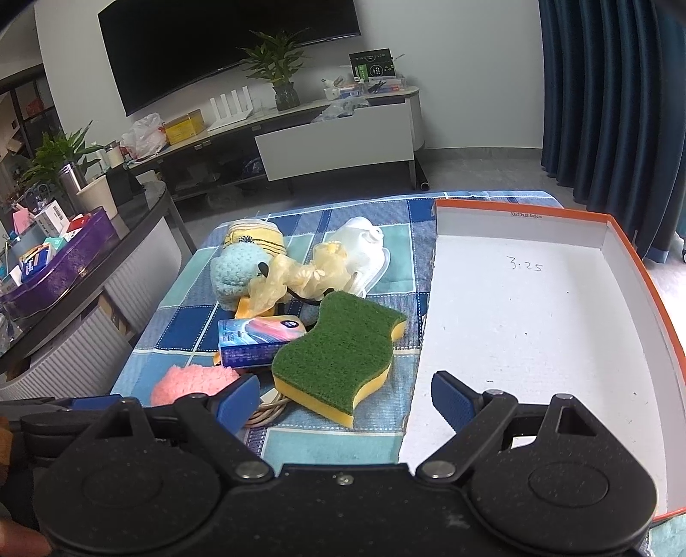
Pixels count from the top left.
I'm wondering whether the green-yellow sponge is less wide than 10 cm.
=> yes
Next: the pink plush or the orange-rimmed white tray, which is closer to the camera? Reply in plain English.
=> Between the orange-rimmed white tray and the pink plush, the nearer to the camera turns out to be the pink plush.
